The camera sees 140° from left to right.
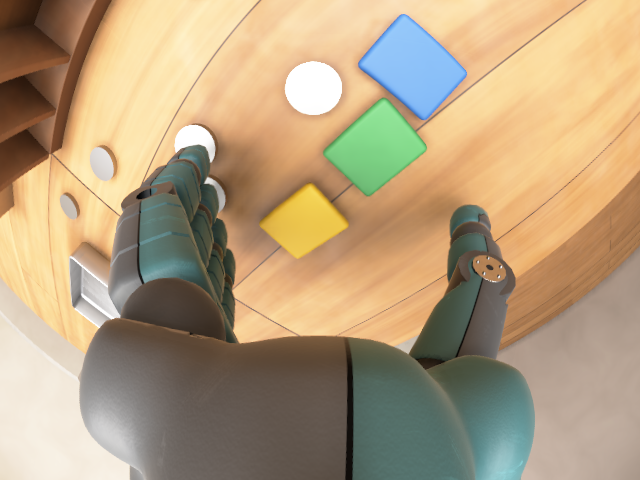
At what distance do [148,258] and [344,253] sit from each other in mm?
193

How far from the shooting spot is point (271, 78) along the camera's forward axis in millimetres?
150

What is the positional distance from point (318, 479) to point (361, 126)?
0.17 metres

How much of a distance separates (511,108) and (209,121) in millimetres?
228

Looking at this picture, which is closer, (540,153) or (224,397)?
(224,397)

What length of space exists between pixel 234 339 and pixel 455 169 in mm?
188

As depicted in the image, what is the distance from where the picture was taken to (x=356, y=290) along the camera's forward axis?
0.872 feet

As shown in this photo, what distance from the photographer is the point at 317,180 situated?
0.20m

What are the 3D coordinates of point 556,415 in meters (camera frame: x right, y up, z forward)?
(1.796, -1.333, 1.079)

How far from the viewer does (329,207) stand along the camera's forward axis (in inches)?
7.87

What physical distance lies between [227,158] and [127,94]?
0.11 m

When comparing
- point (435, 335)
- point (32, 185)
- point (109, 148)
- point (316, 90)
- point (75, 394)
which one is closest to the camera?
point (435, 335)

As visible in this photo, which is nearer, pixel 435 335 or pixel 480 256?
pixel 435 335

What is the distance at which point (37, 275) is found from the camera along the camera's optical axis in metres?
0.33

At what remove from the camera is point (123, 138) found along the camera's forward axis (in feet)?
0.57

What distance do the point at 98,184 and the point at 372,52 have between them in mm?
278

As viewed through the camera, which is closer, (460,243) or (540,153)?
(460,243)

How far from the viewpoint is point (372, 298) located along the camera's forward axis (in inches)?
10.72

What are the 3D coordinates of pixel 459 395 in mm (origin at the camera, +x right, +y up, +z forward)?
(27, -30, 39)

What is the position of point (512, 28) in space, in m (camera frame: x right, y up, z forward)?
(0.136, 0.150, 0.106)

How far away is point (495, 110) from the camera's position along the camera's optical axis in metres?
0.15

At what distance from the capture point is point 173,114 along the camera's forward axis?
164 millimetres

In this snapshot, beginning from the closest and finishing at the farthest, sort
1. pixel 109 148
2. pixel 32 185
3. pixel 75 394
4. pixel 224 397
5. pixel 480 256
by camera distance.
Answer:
pixel 224 397, pixel 480 256, pixel 109 148, pixel 32 185, pixel 75 394
